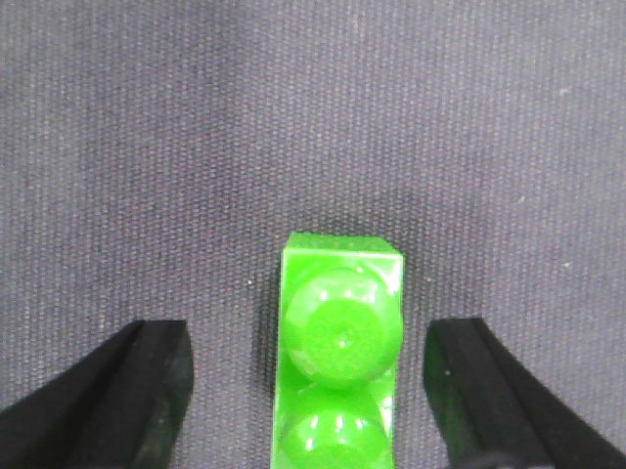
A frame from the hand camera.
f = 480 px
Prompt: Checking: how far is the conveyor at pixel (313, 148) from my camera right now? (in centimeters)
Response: Around 15.2 centimeters

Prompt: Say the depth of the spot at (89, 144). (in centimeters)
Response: Around 15.6 centimeters

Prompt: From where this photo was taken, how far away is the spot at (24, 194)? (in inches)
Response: Around 6.2 inches

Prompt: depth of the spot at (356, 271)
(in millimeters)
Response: Around 111 millimeters

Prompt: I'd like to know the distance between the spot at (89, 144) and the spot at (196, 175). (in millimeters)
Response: Around 36 millimeters

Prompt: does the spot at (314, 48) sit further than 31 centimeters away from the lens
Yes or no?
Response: No

